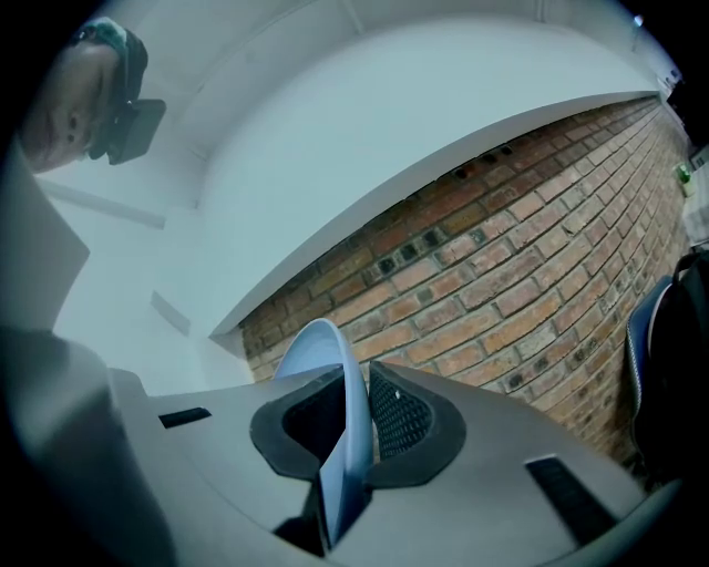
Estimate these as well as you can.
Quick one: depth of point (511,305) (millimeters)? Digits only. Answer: 305
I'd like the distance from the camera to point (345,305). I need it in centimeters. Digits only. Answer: 48.1
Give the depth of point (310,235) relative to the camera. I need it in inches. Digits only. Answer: 14.1
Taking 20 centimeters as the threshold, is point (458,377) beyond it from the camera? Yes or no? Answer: Yes
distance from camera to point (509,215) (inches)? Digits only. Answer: 12.7
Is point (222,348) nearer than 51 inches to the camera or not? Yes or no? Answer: Yes
